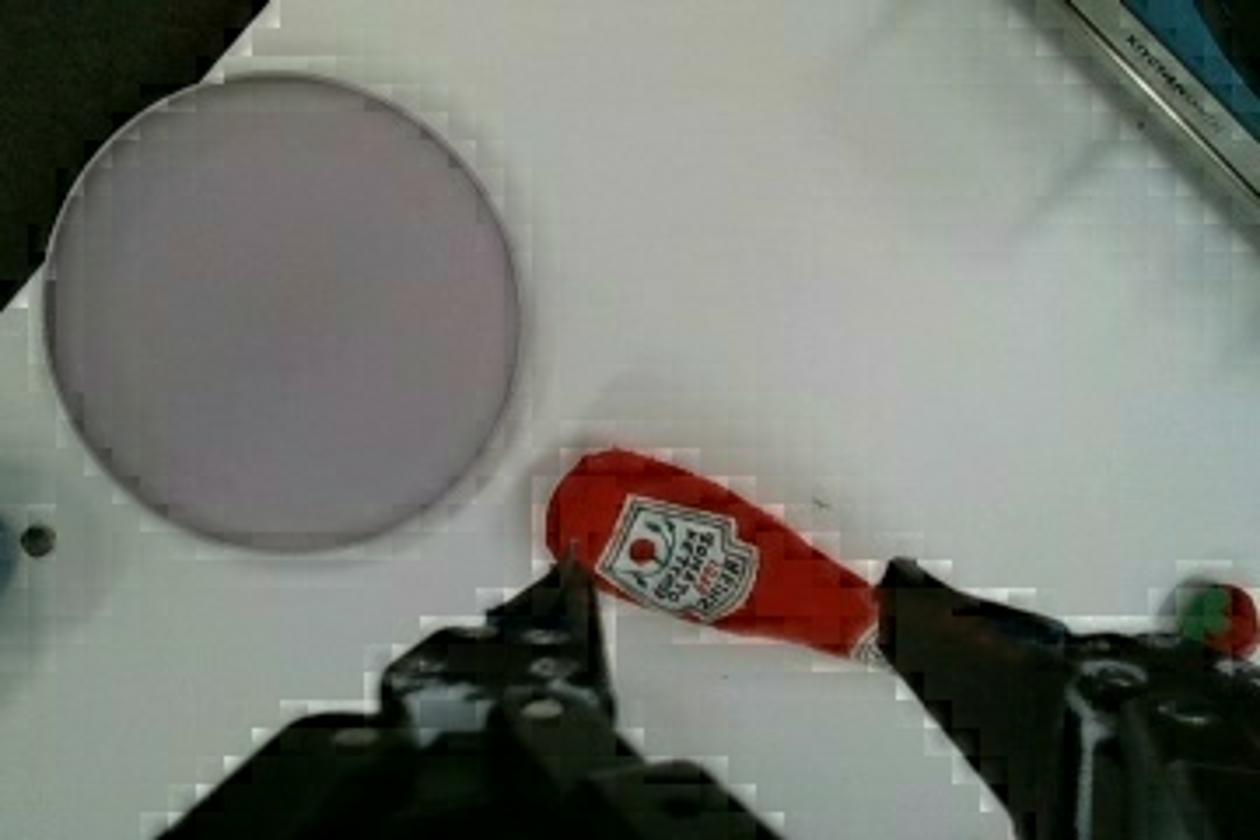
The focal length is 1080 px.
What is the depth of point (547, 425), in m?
0.58
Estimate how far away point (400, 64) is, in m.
0.57
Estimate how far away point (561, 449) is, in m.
0.58
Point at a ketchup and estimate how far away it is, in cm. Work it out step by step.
Location: (705, 565)
Endpoints: (691, 621), (739, 493)
Size in the image = √((739 - 691)² + (621 - 493)²) = 137 px
Real size ≈ 7.0 cm
Depth = focal length × real size / size in the image = 1080 × 7.0 / 137 = 55.2 cm
